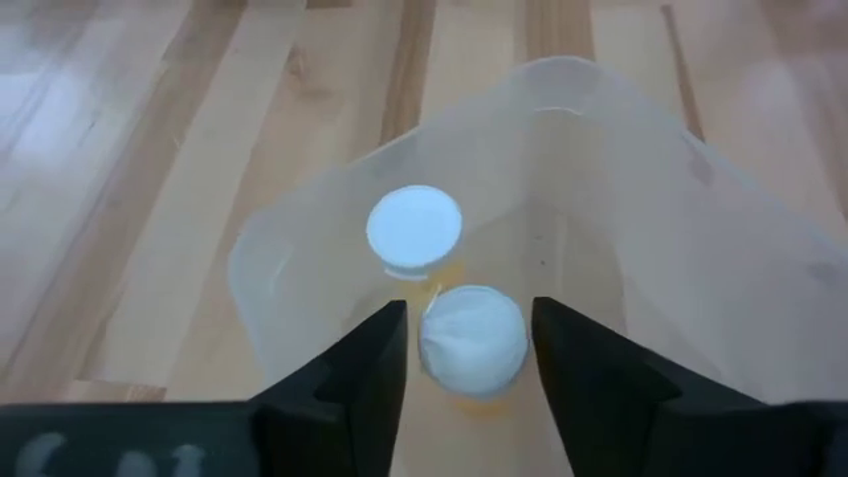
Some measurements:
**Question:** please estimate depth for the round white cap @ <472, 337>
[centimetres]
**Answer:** 9.9

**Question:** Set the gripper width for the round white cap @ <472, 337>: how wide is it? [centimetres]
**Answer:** 2.5

